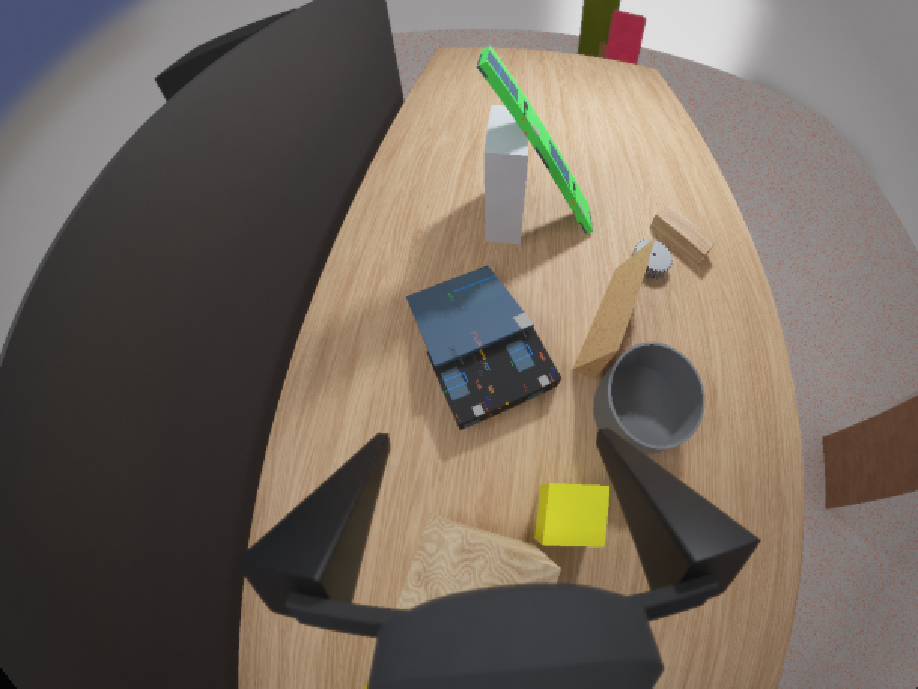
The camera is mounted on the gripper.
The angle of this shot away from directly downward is 25°.
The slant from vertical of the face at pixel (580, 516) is 90°.
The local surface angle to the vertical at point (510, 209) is 0°.
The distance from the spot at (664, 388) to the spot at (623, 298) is 11 centimeters.
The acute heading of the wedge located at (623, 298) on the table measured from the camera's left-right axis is 59°.
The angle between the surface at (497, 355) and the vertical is 90°.
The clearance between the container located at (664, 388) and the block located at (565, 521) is 4 centimeters.
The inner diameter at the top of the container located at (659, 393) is 10 centimeters.
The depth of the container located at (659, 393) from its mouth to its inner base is 5 centimeters.
